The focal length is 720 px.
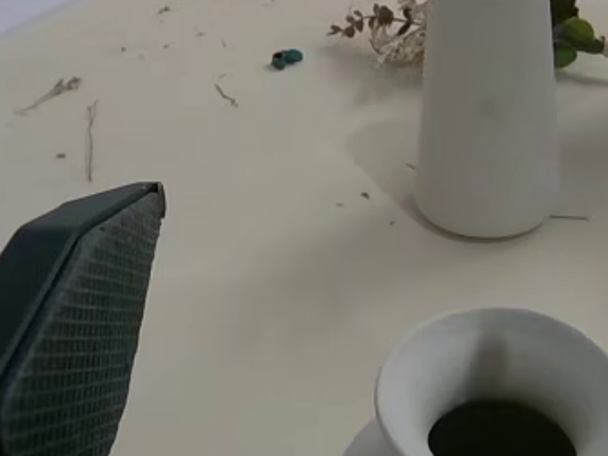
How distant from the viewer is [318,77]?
561mm

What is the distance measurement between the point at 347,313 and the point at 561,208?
0.14 meters

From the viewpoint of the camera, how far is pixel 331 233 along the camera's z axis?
1.271 feet

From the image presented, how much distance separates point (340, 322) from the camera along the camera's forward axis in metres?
0.33

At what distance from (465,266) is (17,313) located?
0.992ft

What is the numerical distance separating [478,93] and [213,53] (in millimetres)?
364

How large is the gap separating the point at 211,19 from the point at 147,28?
0.209ft

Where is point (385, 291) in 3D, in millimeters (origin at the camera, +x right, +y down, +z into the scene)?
(39, 30, 344)

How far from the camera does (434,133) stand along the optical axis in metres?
0.34

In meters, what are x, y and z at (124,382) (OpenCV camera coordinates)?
(-0.021, 0.018, 0.089)

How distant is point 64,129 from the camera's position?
533 mm

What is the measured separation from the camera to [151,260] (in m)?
0.10

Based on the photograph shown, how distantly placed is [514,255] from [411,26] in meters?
0.23

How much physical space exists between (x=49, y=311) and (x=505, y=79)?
275 millimetres

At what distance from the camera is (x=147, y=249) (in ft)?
0.34

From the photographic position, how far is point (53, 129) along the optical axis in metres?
0.54

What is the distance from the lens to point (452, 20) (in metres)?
0.30

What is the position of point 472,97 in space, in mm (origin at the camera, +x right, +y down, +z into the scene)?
(76, -59, 317)
